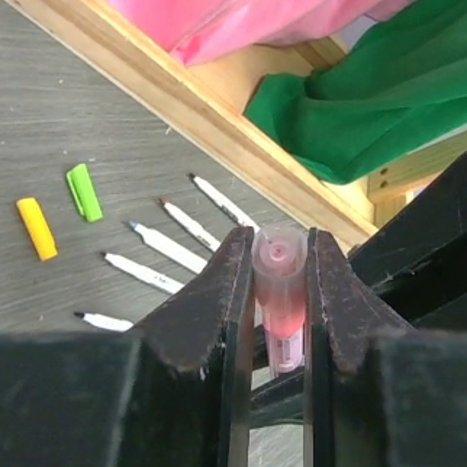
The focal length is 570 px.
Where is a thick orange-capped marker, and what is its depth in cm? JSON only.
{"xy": [38, 228], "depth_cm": 36.9}
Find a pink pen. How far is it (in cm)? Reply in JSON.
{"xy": [279, 247], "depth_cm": 12.5}
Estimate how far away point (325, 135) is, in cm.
55.6
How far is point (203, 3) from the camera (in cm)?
43.3
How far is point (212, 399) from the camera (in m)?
0.061
